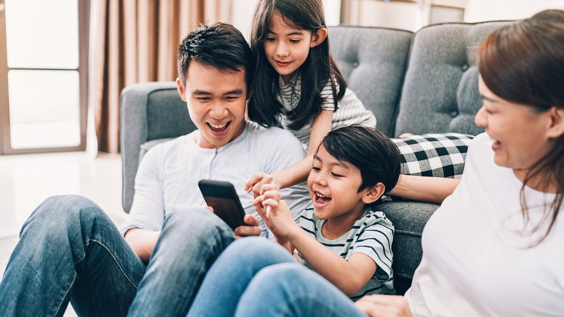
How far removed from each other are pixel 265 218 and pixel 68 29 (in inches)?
138

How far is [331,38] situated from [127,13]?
2156mm

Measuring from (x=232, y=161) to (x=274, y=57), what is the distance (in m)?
0.34

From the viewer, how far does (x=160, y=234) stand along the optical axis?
3.06 feet

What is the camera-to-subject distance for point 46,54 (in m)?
3.93

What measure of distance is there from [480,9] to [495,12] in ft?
0.47

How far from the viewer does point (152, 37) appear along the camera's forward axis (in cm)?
387

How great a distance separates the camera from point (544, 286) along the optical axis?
76 cm

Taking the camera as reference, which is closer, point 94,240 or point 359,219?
point 94,240

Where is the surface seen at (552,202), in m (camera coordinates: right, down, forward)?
(0.44, 0.07, 0.78)

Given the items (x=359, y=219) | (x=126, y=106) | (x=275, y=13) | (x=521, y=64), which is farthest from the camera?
(x=126, y=106)

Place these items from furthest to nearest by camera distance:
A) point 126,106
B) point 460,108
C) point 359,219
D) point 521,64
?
point 126,106 > point 460,108 > point 359,219 > point 521,64

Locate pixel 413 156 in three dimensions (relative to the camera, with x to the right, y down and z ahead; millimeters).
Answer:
(359, -4, 1325)

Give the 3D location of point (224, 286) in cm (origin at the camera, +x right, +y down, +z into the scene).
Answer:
(-10, 21, 81)

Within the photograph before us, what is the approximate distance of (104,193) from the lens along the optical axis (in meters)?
2.90

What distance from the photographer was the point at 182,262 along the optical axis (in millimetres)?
857

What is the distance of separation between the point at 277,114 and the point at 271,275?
815 millimetres

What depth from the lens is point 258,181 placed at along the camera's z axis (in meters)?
1.15

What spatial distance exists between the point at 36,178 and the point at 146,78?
1.18 m

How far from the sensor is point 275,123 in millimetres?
1495

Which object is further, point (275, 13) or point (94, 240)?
point (275, 13)

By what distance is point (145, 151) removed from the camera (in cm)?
209

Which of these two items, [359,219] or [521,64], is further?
[359,219]
